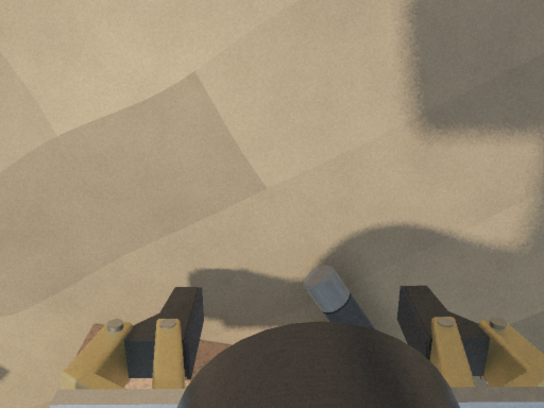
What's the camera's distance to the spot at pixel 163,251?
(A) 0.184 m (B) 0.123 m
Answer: (A) 0.184 m
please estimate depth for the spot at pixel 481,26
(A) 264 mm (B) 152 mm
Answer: (B) 152 mm
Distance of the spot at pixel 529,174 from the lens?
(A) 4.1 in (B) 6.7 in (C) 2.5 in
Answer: (B) 6.7 in
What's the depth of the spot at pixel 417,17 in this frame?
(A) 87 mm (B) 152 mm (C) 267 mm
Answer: (B) 152 mm
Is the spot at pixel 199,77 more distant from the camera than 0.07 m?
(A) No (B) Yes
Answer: (B) Yes
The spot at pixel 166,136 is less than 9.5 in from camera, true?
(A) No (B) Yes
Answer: (B) Yes
